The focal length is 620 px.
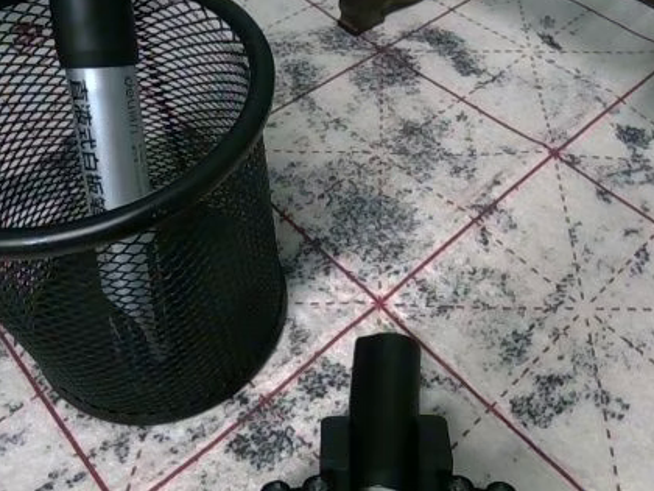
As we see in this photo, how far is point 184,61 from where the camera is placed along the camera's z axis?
17.3cm

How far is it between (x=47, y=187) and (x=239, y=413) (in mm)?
110

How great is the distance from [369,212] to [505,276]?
0.055 m

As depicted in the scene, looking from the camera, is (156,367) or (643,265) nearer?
(156,367)

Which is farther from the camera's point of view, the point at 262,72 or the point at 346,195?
the point at 346,195

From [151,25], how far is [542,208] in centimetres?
15.1

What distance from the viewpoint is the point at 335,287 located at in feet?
0.698

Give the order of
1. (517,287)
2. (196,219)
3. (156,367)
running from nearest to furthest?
(196,219), (156,367), (517,287)

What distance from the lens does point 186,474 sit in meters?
0.177

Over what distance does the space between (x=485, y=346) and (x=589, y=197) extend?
0.262 ft

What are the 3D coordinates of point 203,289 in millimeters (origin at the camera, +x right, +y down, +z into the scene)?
(-29, 10, 148)

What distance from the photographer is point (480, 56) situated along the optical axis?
0.284 metres

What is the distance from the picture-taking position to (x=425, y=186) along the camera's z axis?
0.238m

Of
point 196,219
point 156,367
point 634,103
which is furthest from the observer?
point 634,103

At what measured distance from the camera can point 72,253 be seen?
0.112 metres

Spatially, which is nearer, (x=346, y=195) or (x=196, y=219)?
(x=196, y=219)

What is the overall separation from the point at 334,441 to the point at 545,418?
74 millimetres

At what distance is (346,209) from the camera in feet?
0.762

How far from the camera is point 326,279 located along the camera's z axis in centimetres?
21.5

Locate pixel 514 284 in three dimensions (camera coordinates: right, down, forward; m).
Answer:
(0.066, 0.014, 0.211)

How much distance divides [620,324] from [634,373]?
1.7 centimetres

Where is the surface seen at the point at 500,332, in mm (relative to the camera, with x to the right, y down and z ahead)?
(58, 29, 201)

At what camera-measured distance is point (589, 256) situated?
0.217 m
